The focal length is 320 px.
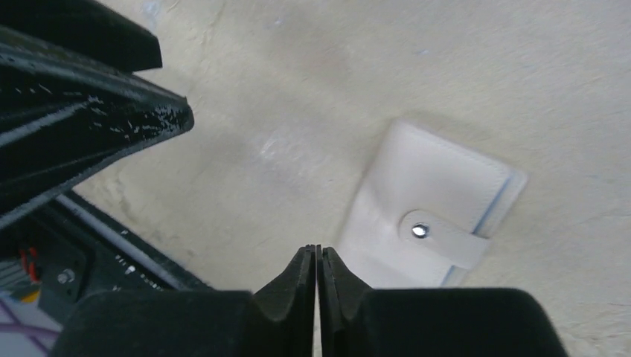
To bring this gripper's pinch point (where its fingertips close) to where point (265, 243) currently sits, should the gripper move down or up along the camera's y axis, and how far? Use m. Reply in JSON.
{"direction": "down", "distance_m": 0.021}

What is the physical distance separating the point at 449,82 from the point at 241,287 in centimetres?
21.9

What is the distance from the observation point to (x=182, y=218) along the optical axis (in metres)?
0.268

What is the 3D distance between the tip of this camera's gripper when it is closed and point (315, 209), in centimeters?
8.1

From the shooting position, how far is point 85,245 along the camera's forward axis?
1.002ft

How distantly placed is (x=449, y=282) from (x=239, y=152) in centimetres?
16.9

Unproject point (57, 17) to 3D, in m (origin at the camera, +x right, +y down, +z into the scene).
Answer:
(-0.096, -0.060, 0.116)

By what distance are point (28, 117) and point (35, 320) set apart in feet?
1.322

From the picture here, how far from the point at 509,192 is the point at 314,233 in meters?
0.128

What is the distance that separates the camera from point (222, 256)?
0.875ft

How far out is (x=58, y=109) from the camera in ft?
0.303

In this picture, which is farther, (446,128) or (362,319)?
(446,128)

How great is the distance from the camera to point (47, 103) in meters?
0.090

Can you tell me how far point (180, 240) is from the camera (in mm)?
276

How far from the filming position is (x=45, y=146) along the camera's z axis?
98mm

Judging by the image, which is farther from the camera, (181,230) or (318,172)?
(181,230)

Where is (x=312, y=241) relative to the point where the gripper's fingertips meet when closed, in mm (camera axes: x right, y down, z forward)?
(-4, 17, 89)

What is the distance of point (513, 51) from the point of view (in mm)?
170

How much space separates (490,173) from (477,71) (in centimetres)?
5.9

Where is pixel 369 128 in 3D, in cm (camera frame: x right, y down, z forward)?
(3.0, -3.4, 20.3)

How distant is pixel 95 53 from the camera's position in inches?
5.11

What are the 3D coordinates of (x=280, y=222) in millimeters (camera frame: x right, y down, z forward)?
(-31, 29, 241)

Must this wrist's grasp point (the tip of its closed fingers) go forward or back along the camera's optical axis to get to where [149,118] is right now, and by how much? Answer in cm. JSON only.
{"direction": "back", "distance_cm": 3.7}

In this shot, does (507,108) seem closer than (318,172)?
Yes

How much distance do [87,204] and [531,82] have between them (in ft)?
1.190

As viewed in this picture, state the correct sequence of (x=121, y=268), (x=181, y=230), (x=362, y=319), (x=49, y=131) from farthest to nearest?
1. (x=121, y=268)
2. (x=181, y=230)
3. (x=49, y=131)
4. (x=362, y=319)

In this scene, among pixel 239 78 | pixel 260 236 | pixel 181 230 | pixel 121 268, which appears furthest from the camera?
pixel 121 268
